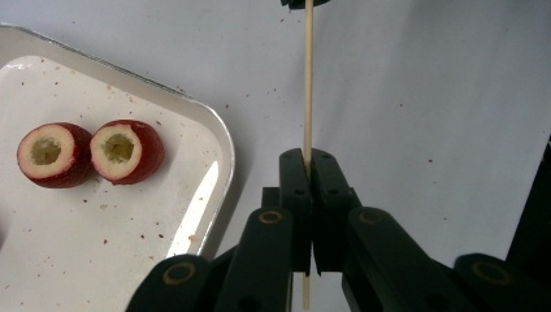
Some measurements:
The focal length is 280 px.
Work out whether point (352, 225) or the white tray at (221, 150) is the more distant one. the white tray at (221, 150)
What is the depth value of point (164, 155)? 5.7 inches
What's the depth of point (395, 186) in this frame? 5.6 inches
What depth would a depth sensor at the camera report for point (113, 134)? 5.0 inches
